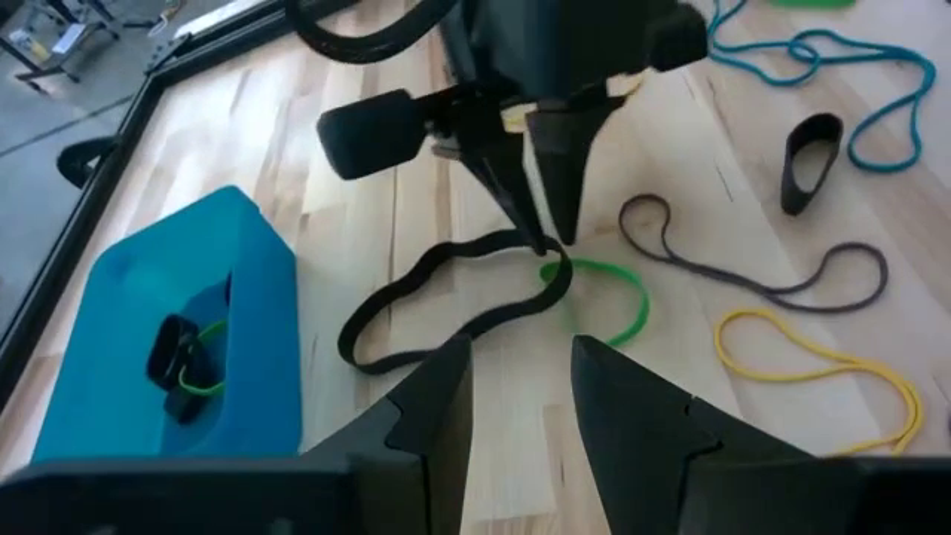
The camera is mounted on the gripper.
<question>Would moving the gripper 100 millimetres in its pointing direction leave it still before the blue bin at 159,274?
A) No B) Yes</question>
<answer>B) Yes</answer>
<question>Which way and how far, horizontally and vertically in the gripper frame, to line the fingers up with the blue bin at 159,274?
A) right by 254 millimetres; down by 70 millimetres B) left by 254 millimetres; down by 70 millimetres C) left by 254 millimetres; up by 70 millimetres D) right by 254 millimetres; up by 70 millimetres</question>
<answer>B) left by 254 millimetres; down by 70 millimetres</answer>
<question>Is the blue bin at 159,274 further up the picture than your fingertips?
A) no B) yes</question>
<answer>B) yes</answer>
